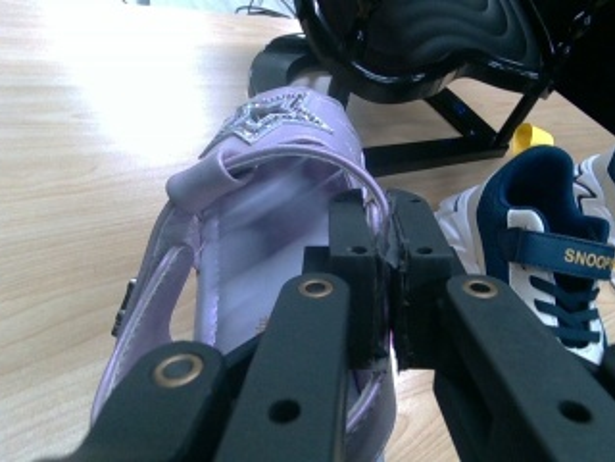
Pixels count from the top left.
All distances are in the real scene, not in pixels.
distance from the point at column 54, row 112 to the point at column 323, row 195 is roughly 11.3 in
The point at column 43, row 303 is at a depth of 9.1 in.
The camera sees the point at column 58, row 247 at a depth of 10.0 in.
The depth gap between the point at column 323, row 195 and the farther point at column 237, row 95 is 10.8 in.
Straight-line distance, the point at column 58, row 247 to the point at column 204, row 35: 12.3 in.
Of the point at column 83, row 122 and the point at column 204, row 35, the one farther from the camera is the point at column 204, row 35.
